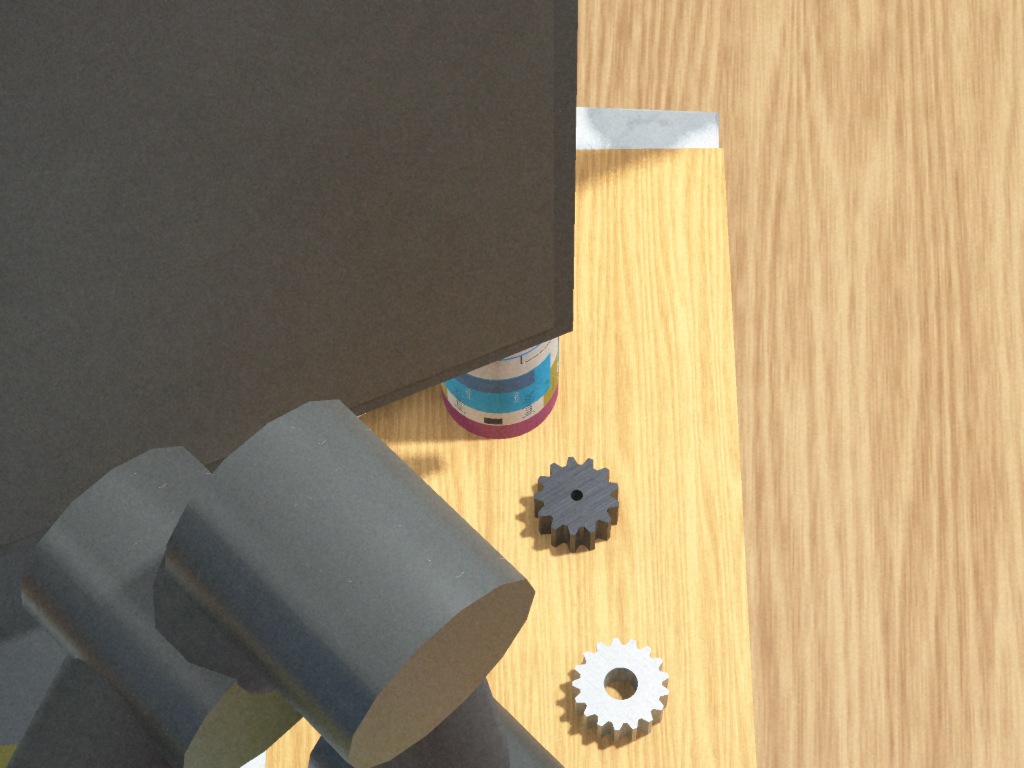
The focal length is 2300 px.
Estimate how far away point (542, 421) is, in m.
1.08
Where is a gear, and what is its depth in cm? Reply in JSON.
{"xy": [625, 670], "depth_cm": 101.2}
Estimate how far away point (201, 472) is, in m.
0.67
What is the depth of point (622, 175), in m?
1.14
